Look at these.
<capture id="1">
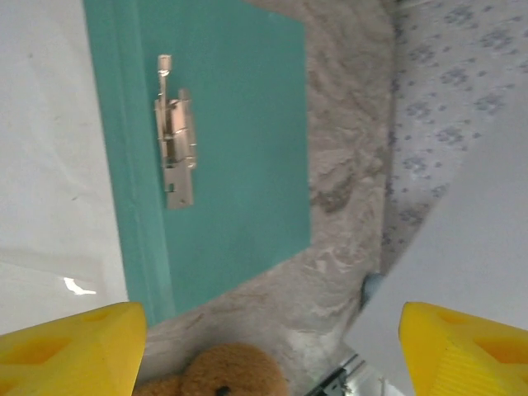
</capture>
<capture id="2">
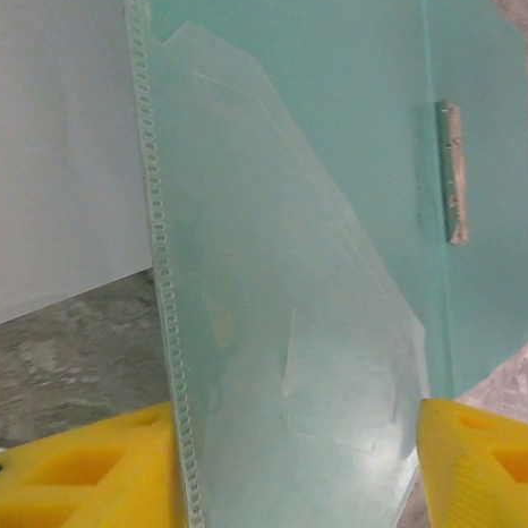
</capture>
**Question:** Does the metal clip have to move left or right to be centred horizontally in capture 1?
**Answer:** Right

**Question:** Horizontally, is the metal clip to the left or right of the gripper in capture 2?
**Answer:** Right

